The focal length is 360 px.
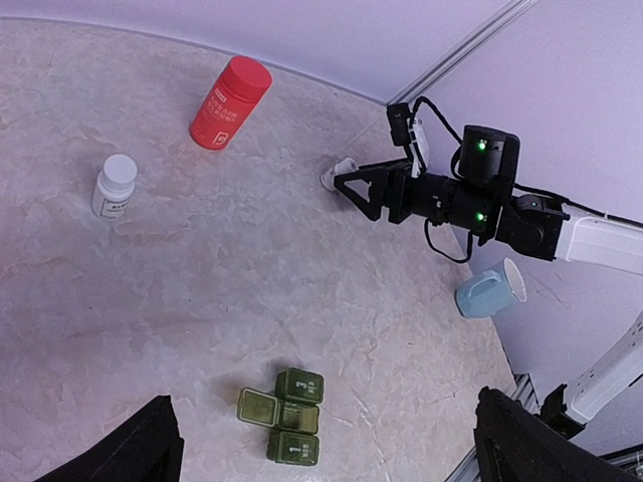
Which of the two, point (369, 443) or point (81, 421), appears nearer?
point (81, 421)

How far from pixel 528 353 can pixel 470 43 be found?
72.9 centimetres

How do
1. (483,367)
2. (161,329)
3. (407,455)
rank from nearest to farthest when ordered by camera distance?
(161,329) < (407,455) < (483,367)

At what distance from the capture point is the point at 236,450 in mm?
258

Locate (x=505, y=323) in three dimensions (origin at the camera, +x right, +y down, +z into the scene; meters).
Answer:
(0.414, 0.186, 0.717)

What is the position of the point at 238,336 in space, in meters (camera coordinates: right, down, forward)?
(-0.077, 0.088, 0.313)

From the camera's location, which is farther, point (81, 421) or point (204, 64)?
point (204, 64)

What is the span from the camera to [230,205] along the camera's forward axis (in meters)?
0.379

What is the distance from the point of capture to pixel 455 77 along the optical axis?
76.6 cm

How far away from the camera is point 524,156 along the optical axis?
67.1 centimetres

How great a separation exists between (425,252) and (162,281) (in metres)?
0.444

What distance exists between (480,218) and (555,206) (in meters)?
0.092

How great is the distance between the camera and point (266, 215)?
1.332ft

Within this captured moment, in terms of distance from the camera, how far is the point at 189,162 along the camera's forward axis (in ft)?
1.207

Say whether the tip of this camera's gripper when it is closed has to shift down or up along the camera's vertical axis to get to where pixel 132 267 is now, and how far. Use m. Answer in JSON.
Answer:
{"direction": "up", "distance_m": 0.028}

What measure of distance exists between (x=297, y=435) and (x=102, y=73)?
17.49 inches

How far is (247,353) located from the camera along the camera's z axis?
31.0 centimetres

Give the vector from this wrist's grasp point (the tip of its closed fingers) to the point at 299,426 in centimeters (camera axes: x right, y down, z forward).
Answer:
(-2.1, 11.2, 19.0)

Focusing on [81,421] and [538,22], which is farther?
[538,22]

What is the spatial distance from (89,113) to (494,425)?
0.417m

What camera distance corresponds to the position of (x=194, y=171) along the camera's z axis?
36.8 centimetres

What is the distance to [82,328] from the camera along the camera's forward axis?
0.742ft

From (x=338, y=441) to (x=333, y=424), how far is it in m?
0.019

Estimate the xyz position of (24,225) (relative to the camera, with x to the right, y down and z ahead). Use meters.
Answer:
(-0.248, -0.013, 0.223)

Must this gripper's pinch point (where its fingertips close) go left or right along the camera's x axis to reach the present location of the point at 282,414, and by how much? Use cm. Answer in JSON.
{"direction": "left", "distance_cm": 3.6}

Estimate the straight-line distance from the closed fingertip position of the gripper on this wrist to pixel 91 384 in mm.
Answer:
217

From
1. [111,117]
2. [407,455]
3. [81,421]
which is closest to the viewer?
[81,421]
